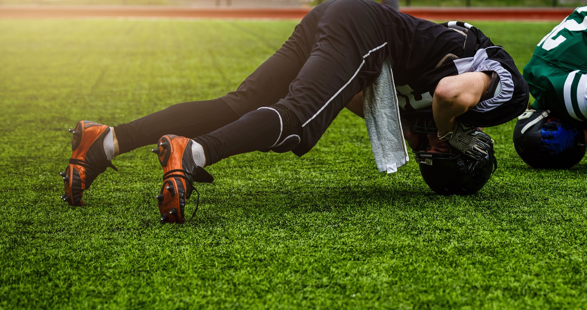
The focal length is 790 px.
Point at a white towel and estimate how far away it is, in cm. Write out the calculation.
Pixel: (385, 121)
Opposite edges: (385, 59), (391, 172)
Size in the image = √((391 - 385)² + (172 - 59)²) = 113 px
True size ≈ 38.0 cm
Depth = focal length × true size / size in the image = 790 × 38.0 / 113 = 265.7 cm
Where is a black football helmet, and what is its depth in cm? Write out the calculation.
Pixel: (450, 164)
Opposite edges: (410, 130), (484, 185)
Size in the image = √((484 - 410)² + (185 - 130)²) = 92 px
True size ≈ 32.0 cm
Depth = focal length × true size / size in the image = 790 × 32.0 / 92 = 274.8 cm
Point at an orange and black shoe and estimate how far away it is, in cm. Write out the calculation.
Pixel: (176, 177)
Opposite edges: (175, 222), (179, 137)
Size in the image = √((179 - 175)² + (222 - 137)²) = 85 px
True size ≈ 25.4 cm
Depth = focal length × true size / size in the image = 790 × 25.4 / 85 = 236.1 cm
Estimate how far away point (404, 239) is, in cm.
237.5
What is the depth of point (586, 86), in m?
2.932
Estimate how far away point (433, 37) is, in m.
2.618
